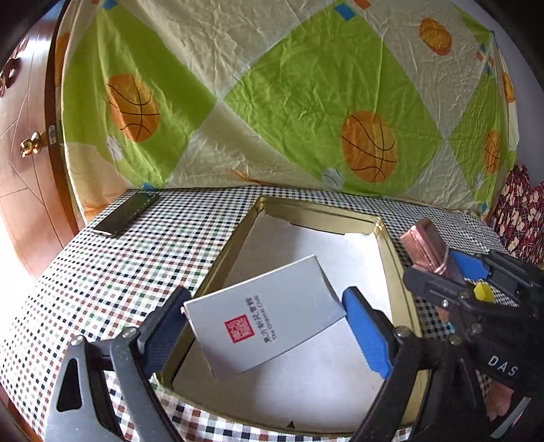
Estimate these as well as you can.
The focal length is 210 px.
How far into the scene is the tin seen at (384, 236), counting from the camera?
25.9 cm
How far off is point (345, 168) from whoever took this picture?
41.5 cm
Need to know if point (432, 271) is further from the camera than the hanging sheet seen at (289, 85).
No
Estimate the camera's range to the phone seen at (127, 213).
33.9 cm
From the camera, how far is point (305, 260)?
11.1 cm
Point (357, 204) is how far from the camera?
43.3 cm
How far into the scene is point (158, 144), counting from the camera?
36.6 cm
